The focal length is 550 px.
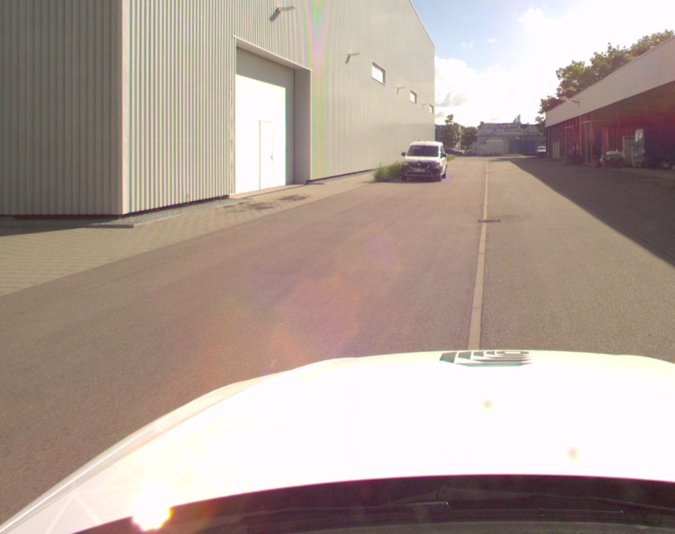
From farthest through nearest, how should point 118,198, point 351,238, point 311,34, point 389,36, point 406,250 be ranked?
1. point 389,36
2. point 311,34
3. point 118,198
4. point 351,238
5. point 406,250

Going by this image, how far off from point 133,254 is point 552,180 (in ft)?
60.1

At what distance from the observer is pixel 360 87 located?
28699 millimetres

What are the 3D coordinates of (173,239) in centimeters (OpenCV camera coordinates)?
(-244, -49, 965)

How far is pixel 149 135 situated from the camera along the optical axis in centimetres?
1222

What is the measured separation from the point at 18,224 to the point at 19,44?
132 inches

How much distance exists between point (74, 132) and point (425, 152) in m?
16.7

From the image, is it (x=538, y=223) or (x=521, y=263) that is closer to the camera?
(x=521, y=263)

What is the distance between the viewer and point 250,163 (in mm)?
18405

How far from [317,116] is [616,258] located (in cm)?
1712

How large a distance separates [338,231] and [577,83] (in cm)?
6643

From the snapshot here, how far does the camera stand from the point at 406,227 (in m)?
10.6

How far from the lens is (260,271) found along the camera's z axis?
7285 mm

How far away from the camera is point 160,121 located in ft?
41.0

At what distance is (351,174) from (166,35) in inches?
657

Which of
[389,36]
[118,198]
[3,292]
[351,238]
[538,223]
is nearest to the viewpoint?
[3,292]

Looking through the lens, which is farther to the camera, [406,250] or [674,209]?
[674,209]

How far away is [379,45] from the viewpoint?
109 feet

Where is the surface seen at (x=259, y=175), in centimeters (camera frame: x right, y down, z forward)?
(-245, -300, 1907)

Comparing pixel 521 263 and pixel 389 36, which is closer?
pixel 521 263

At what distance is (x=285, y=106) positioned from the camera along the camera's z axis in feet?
68.1

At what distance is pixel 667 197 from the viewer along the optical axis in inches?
512

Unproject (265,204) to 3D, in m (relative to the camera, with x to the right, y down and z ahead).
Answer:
(-1.73, -1.63, 14.97)
